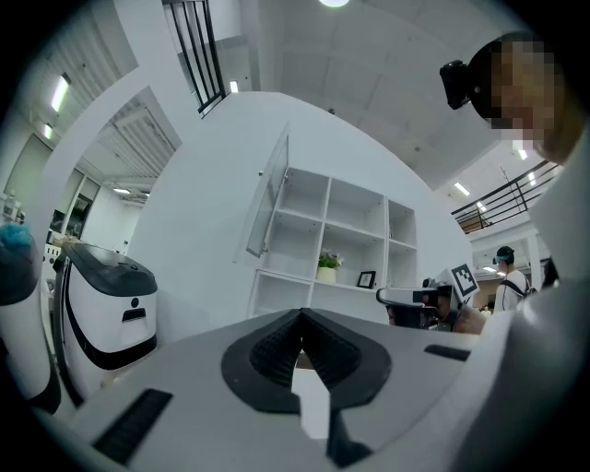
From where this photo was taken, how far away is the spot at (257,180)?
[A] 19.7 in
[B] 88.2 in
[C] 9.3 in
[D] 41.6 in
D
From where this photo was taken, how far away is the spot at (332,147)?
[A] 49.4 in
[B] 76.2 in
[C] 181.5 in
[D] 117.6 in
A
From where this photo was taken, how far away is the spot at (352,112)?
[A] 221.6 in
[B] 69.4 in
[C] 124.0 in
C
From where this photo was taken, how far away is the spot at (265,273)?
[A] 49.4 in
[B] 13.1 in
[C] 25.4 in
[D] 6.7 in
C
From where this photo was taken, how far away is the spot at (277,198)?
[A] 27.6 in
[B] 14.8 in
A
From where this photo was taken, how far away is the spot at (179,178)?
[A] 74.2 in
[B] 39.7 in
B
